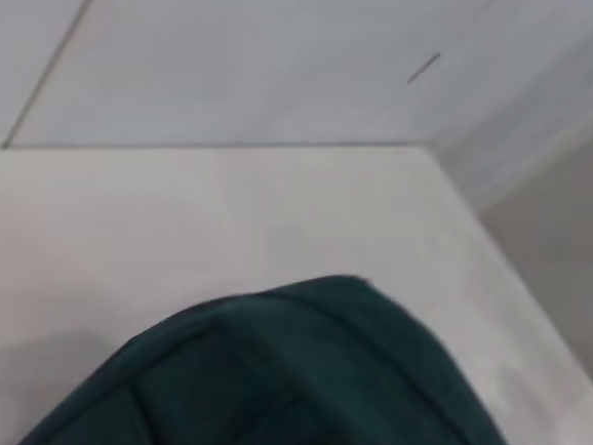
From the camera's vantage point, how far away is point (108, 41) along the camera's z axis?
0.362 m

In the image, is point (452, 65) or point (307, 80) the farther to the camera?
point (452, 65)

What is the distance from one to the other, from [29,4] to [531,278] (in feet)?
5.432

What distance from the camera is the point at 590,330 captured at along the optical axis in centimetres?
169.8

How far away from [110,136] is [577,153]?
140.4 cm

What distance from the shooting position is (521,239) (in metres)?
1.726

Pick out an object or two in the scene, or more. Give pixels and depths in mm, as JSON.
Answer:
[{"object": "pale wall", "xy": [289, 56], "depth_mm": 476}]

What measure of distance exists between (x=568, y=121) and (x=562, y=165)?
0.393 meters

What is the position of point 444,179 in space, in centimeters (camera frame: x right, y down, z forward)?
(20.3, -5.8, 85.4)

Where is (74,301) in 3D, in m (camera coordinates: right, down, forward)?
(-0.131, 0.047, 0.373)

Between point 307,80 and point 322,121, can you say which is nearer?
point 307,80

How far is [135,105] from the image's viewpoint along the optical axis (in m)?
0.431

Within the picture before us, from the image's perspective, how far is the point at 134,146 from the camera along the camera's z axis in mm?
479

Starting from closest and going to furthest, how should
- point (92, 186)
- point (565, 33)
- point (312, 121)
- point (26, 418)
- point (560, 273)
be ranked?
point (26, 418)
point (92, 186)
point (312, 121)
point (565, 33)
point (560, 273)

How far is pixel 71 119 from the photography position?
0.410 m

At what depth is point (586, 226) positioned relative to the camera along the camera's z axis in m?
1.615

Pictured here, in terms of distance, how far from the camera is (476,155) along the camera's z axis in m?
1.095

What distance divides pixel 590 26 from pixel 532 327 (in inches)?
15.01
